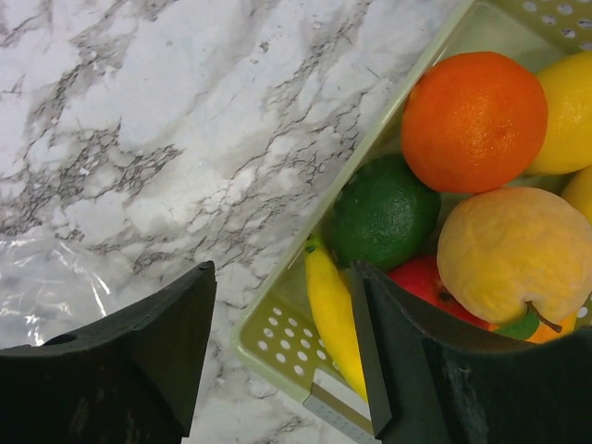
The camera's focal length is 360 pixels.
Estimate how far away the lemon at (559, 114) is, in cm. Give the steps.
True size ≈ 6.6 cm
Endpoints: (559, 61), (559, 173)
Size in the image = 173 - 61 = 112 px
Depth = focal length × true size / size in the image = 360 × 6.6 / 112 = 21.2 cm
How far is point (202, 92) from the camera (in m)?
0.283
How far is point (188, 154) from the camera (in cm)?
29.5
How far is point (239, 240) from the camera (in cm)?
30.5
